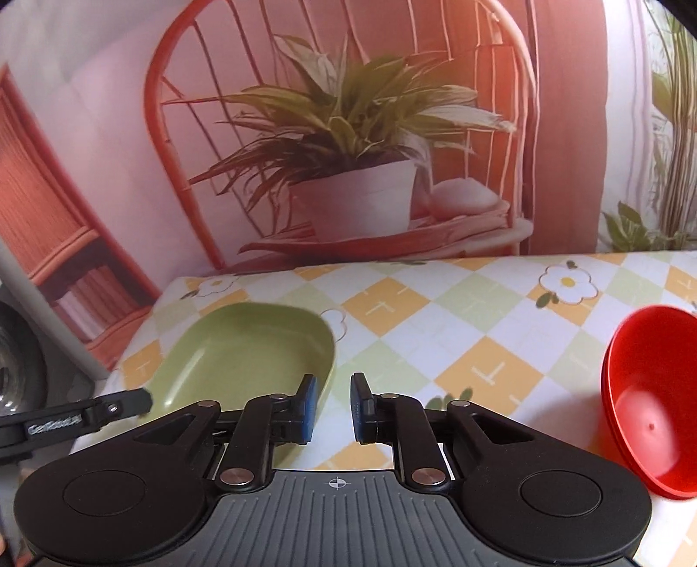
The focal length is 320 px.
Answer this for the image: pixel (x=100, y=306) closer to the camera than pixel (x=334, y=275)? No
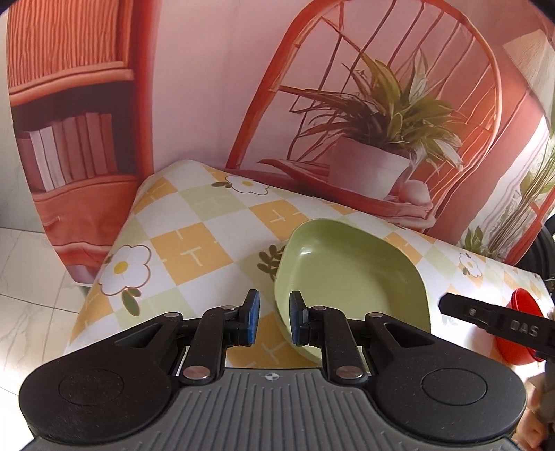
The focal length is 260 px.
Answer this for the image: pixel (x=143, y=215) closer to the camera than pixel (x=73, y=312)? Yes
